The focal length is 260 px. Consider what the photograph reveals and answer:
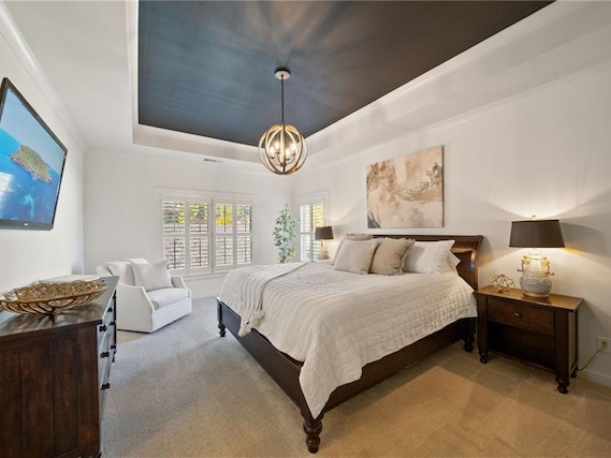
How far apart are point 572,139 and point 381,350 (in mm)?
2632

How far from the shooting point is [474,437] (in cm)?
175

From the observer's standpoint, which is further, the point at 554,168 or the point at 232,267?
the point at 232,267

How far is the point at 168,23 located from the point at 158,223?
3.44 meters

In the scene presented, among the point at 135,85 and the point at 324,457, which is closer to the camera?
the point at 324,457

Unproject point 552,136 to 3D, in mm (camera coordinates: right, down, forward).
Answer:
(2391, -896, 2661)

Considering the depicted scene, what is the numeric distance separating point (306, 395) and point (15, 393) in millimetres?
1483

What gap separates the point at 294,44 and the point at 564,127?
2643mm

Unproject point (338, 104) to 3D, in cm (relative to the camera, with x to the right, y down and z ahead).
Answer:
(43, -167, 355)

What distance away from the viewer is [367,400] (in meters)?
2.11

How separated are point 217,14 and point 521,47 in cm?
248

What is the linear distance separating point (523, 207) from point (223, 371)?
11.4ft

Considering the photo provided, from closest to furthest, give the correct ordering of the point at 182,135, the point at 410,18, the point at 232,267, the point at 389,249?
the point at 410,18, the point at 389,249, the point at 182,135, the point at 232,267

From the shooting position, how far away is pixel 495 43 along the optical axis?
2.37 meters

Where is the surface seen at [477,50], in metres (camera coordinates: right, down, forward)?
(1.57, -1.64, 2.49)

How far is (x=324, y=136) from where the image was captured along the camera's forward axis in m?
4.59

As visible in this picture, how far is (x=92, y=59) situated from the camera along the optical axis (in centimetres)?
197

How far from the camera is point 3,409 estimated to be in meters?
1.19

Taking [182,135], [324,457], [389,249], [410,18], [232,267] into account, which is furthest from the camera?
[232,267]

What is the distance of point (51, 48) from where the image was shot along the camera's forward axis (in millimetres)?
1803

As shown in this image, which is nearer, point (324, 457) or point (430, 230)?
point (324, 457)

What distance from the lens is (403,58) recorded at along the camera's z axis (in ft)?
8.49

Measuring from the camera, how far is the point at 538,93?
2.72 meters
